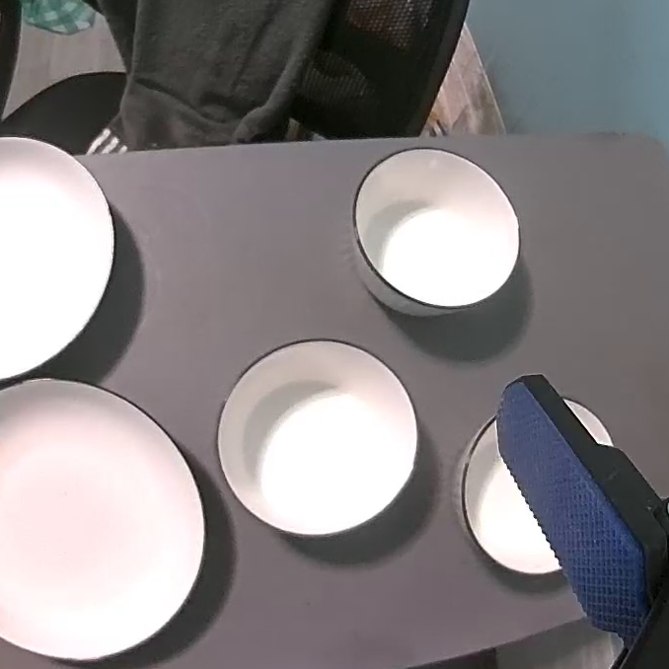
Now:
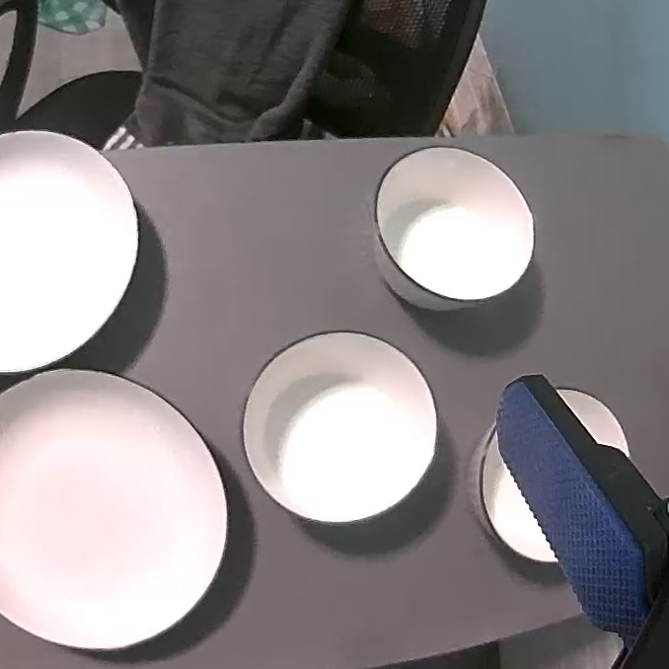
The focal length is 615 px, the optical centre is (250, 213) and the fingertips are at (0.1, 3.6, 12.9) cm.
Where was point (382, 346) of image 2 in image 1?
[361, 354]
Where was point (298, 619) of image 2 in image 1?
[281, 630]
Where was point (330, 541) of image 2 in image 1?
[310, 552]
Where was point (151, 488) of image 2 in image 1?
[129, 498]
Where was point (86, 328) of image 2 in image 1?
[62, 336]
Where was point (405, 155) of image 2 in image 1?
[386, 157]
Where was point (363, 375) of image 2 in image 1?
[343, 383]
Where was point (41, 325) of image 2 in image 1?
[20, 332]
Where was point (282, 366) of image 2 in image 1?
[260, 375]
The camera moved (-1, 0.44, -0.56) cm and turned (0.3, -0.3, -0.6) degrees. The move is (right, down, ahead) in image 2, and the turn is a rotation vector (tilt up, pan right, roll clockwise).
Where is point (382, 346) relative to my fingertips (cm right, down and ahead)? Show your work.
Match in image 1: (361, 354)
Lens distortion: small
With the camera's turn undone = (361, 354) rotated by (-0.3, 0.3, 0.6) degrees = (363, 359)
Disparity in x = 363 - 382 = -19 px
Pixels from centre = 363 - 250 = 113 px
Depth = (focal length · move right - pixels from centre · move ahead) / disparity = (615 · (-1) - 113 · (-0.56)) / (-19) = (-615 - (-63.28)) / (-19) = -551.72 / (-19) = 29.0 cm
Right of the camera ≈ 6.5 cm
Down from the camera ≈ 6.5 cm
Offset = (right, down, depth) - fingertips = (6.5, 6.5, 29.0) - (0.1, 3.6, 12.9) = (6.4, 2.9, 16.1) cm
Would closing now pinch that exact spot? no
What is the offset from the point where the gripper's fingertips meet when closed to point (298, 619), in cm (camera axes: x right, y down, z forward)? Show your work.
Match in image 1: (281, 630)
Lens distortion: too large to triangulate
Estimated depth ≈ 23.8 cm
Right of the camera ≈ 2.2 cm
Down from the camera ≈ 18.7 cm
Offset = (right, down, depth) - fingertips = (2.2, 18.7, 23.8) - (0.1, 3.6, 12.9) = (2.1, 15.1, 10.9) cm
Would closing now pinch that exact spot? no
